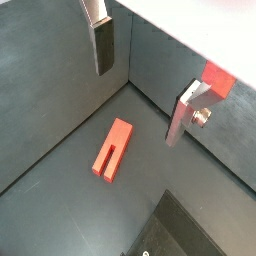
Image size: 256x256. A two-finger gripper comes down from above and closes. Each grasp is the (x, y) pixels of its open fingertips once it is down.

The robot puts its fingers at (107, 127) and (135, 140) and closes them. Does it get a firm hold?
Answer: Yes

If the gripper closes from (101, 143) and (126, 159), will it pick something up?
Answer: Yes

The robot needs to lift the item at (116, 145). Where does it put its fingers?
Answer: [[100, 142], [128, 157]]

